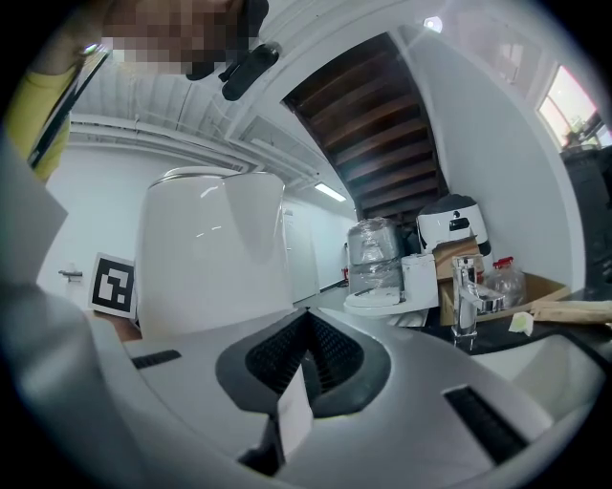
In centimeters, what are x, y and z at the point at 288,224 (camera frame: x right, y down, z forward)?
(-40.5, -32.1, 292.9)

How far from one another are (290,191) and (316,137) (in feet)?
5.602

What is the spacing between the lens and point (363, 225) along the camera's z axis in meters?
1.427

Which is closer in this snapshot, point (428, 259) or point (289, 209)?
point (428, 259)

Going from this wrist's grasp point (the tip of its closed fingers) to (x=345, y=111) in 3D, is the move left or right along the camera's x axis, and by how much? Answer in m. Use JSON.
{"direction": "right", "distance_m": 0.416}

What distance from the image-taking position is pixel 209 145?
4.674 feet

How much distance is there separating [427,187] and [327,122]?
1575 mm

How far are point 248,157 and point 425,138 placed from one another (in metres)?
2.324

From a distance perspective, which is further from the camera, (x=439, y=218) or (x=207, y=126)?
(x=207, y=126)

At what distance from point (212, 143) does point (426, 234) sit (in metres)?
2.554

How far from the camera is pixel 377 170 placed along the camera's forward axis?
1687 mm

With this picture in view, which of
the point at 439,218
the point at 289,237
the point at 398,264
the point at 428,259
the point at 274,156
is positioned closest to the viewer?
the point at 428,259

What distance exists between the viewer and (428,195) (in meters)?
1.723

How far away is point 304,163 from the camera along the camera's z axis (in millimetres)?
2263

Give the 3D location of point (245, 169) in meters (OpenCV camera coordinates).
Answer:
(-0.992, -1.125, 2.050)

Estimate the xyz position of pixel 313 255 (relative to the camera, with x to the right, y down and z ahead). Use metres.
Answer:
(0.120, 0.354, 3.400)

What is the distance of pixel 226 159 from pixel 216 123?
0.528 m

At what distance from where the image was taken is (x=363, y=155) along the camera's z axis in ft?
5.239

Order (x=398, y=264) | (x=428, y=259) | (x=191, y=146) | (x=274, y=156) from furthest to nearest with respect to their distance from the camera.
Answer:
1. (x=274, y=156)
2. (x=191, y=146)
3. (x=398, y=264)
4. (x=428, y=259)

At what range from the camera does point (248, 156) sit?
1.822 meters

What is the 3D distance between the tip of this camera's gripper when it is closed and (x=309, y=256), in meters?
3.197

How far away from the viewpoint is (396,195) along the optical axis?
6.208ft

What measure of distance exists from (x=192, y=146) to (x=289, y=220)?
2101mm

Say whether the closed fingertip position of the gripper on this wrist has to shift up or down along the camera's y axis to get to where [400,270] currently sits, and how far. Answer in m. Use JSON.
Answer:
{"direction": "down", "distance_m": 0.220}

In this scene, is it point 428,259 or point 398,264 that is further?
point 398,264

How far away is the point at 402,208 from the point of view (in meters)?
2.005

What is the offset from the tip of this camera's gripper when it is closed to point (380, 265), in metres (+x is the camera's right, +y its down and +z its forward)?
(0.696, 0.191, 1.185)
